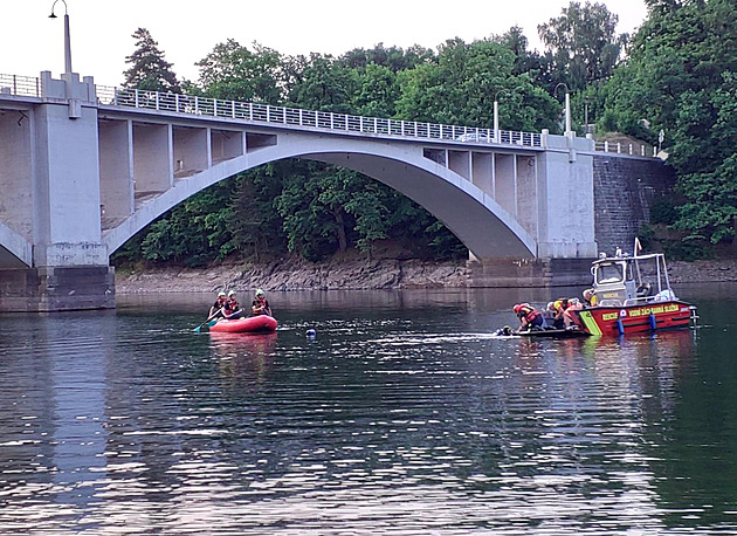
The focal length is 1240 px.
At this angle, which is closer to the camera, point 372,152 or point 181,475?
point 181,475

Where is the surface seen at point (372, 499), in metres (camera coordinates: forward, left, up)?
(14.11, -0.05, -2.63)

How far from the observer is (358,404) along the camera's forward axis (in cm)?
2194

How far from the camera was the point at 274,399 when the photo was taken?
23016 mm

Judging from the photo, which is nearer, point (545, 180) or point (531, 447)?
point (531, 447)

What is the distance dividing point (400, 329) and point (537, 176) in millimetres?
39002

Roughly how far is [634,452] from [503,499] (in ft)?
10.5

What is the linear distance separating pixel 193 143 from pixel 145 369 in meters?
30.1

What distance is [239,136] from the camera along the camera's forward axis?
196ft

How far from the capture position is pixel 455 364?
28938mm

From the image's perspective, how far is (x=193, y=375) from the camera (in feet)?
91.9

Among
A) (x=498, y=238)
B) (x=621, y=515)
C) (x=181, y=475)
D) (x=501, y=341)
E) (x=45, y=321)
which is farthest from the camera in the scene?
(x=498, y=238)

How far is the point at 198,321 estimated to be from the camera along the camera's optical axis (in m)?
50.3

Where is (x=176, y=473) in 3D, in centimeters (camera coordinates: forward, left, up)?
(1577, 245, -261)

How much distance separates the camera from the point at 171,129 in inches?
2208

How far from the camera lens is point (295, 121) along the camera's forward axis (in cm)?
6962

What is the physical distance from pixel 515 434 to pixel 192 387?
9.16 metres

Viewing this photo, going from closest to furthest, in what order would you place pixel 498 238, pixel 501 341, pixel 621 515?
pixel 621 515 → pixel 501 341 → pixel 498 238

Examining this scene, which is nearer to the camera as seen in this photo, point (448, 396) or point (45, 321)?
point (448, 396)

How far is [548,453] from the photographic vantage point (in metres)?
16.5

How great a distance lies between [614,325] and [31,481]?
2402 cm

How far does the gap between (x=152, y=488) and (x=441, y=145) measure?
189 ft

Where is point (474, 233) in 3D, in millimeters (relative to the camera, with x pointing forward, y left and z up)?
(78438, -6694, 2182)
